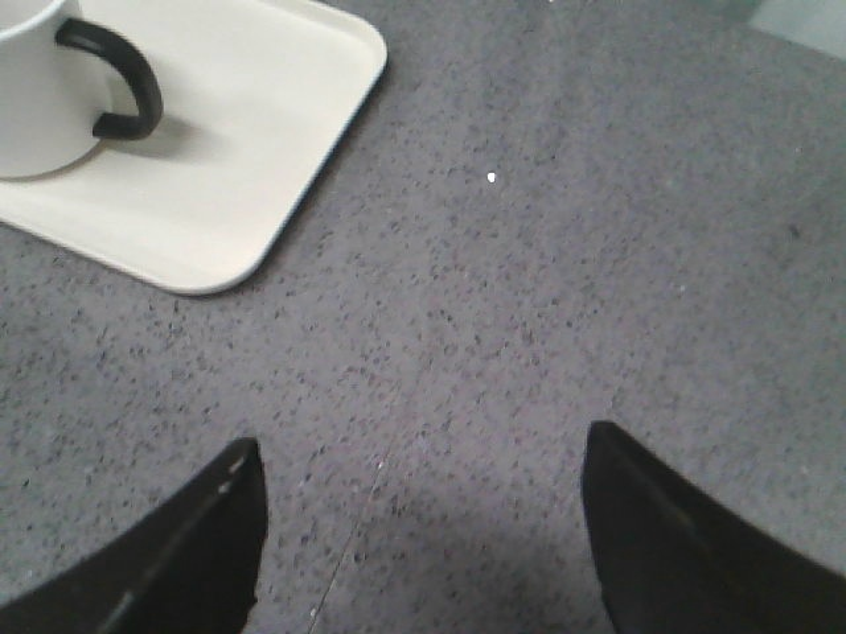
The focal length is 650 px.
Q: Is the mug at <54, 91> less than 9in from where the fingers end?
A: no
